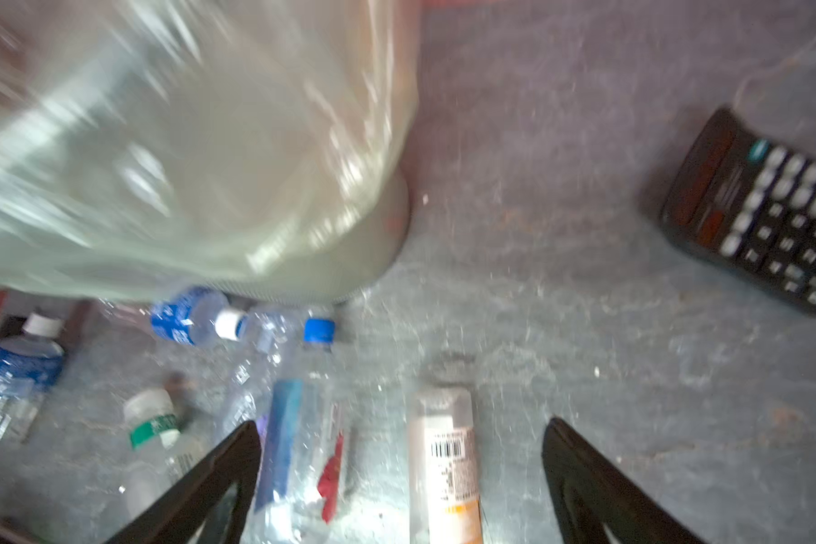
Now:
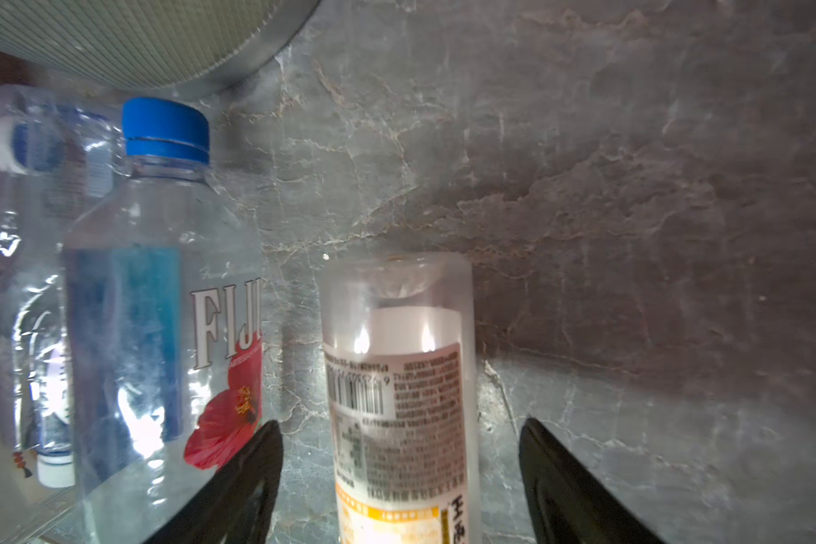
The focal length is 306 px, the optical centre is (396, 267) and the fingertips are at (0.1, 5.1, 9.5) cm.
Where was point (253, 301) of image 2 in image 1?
[345, 410]
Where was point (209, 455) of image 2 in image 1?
[325, 489]
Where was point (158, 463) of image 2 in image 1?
[307, 489]
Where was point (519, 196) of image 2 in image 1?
[471, 362]
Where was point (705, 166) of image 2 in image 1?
[544, 355]
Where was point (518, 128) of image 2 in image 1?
[468, 332]
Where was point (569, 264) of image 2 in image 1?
[495, 396]
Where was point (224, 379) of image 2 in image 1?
[334, 449]
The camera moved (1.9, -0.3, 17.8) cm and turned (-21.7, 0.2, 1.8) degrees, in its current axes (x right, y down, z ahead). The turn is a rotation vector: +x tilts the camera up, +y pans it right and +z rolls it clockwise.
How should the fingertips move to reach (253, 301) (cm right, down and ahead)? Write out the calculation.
Match in image 1: (345, 410)
Lens distortion: small
With the camera's turn undone = (345, 410) rotated by (21.7, -0.2, -1.8) degrees = (351, 286)
Shift in x = 351 - 253 = 98 px
Pixels from centre = 351 - 396 = -45 px
Depth = (focal length * move right - pixels from centre * move ahead) / shift = (306 * 1.9 - (-45) * 17.8) / 98 = (581.4 - (-801)) / 98 = 1382.4 / 98 = 14.1 cm
Right of the camera = (x - centre x) * depth / focal length = (253 - 396) * 14.1 / 306 = -6.6 cm
Down from the camera = (y - centre y) * depth / focal length = (301 - 267) * 14.1 / 306 = 1.6 cm
Offset = (right, down, depth) - fingertips = (-6.6, 1.6, 14.1) - (0.1, 5.1, 9.5) = (-6.7, -3.5, 4.6) cm
Between the fingers? no
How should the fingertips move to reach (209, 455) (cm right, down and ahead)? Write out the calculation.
Match in image 1: (325, 489)
Lens distortion: small
With the camera's turn undone = (325, 489) rotated by (21.7, -0.2, -1.8) degrees = (340, 347)
Shift in x = 340 - 209 = 131 px
Pixels from centre = 340 - 396 = -56 px
Depth = (focal length * move right - pixels from centre * move ahead) / shift = (306 * 1.9 - (-56) * 17.8) / 131 = (581.4 - (-996.8)) / 131 = 1578.2 / 131 = 12.0 cm
Right of the camera: about -7.3 cm
Down from the camera: about 6.9 cm
Offset = (right, down, depth) - fingertips = (-7.3, 6.9, 12.0) - (0.1, 5.1, 9.5) = (-7.4, 1.8, 2.5) cm
Between the fingers? no
